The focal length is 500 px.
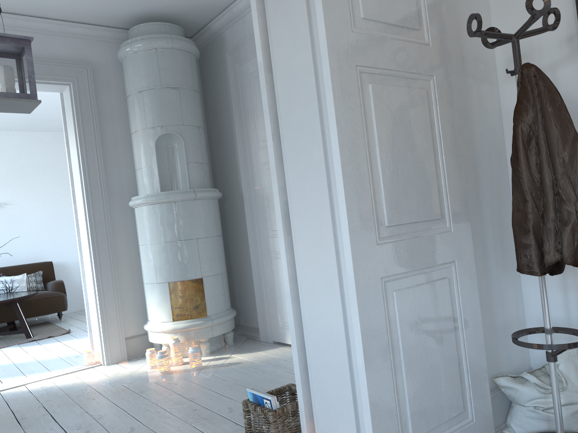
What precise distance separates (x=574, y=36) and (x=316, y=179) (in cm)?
130

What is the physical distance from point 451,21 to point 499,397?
1.64 metres

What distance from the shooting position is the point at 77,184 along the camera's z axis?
420 cm

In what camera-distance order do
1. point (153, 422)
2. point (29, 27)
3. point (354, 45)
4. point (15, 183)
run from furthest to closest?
point (15, 183) → point (29, 27) → point (153, 422) → point (354, 45)

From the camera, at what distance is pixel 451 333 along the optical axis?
6.18ft

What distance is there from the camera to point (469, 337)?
76.8 inches

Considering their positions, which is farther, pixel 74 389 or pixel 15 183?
pixel 15 183

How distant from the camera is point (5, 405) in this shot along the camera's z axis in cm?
333

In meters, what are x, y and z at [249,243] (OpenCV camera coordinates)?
(-0.34, 0.15, 4.30)

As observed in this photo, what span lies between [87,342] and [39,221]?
3150mm

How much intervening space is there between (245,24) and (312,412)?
10.8ft

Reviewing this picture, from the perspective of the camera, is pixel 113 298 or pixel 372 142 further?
pixel 113 298

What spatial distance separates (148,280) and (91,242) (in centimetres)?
57

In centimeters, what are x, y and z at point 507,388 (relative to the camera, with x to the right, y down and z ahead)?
(92, 69, 210)

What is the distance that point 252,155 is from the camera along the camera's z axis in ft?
13.6

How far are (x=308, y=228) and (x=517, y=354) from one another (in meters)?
1.25

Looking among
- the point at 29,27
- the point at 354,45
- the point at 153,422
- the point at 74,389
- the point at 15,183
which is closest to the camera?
the point at 354,45

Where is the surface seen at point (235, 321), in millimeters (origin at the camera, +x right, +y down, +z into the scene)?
(-507, 914, 4762)

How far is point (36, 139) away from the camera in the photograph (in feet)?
24.9

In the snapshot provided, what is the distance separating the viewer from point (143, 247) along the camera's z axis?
13.3 ft

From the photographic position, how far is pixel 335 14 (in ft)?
5.35

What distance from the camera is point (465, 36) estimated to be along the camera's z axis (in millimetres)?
2213

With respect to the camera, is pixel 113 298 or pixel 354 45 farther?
pixel 113 298
